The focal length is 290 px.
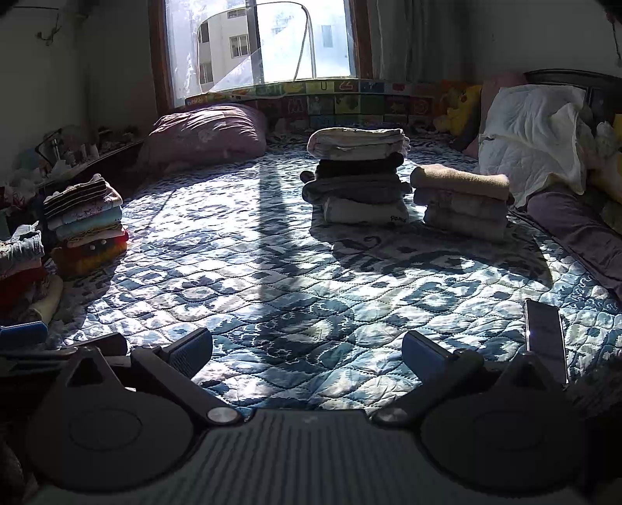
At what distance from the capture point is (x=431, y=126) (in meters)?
1.718

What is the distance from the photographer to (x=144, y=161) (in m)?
1.300

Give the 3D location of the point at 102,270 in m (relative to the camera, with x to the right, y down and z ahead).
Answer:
(-0.486, 0.020, 0.564)

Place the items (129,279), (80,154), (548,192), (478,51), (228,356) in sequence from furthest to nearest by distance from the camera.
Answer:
(80,154)
(478,51)
(548,192)
(129,279)
(228,356)

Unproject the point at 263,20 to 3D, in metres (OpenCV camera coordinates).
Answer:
(-0.294, -1.634, 1.422)

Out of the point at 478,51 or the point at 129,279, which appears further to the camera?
the point at 478,51

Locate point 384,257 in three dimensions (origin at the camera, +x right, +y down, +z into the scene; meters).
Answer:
(0.145, -0.009, 0.534)

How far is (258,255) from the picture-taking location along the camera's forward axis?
571 millimetres

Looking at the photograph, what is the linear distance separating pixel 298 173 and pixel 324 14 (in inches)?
52.67

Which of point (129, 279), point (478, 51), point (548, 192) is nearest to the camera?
point (129, 279)

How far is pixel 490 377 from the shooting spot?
71 mm

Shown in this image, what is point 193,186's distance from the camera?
1.112m

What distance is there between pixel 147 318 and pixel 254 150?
1.170 metres

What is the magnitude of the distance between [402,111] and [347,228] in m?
1.517

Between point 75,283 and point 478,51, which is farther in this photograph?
point 478,51

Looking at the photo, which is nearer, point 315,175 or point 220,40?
point 315,175

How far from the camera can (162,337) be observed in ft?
1.282

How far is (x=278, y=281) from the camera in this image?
49.6cm

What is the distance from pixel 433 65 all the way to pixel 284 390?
205.9 cm

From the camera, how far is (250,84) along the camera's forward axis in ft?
5.376

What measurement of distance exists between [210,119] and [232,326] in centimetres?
130.5

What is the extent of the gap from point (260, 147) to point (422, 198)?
40.43 inches

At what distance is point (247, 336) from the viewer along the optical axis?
0.391 metres
